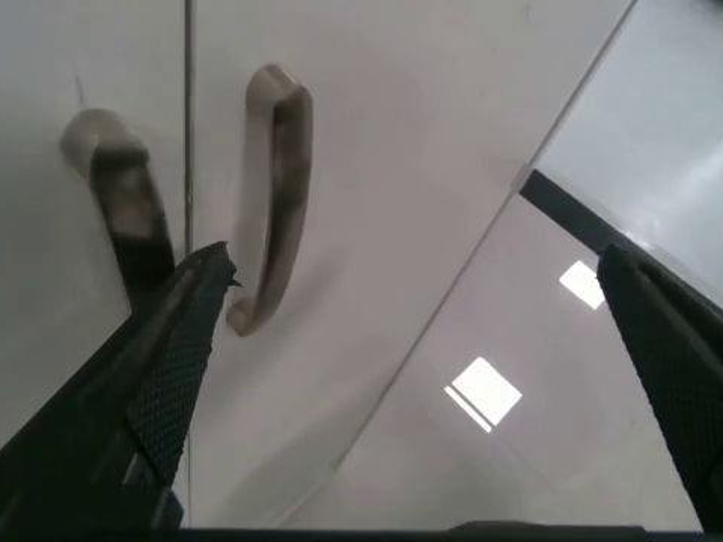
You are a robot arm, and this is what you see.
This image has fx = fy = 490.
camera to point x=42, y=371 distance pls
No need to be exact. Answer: about 16 cm
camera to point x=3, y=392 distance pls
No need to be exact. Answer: about 15 cm
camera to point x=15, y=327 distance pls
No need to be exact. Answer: about 14 cm
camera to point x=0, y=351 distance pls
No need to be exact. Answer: about 14 cm
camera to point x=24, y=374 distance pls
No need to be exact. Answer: about 15 cm
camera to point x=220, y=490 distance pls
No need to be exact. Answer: about 36 cm
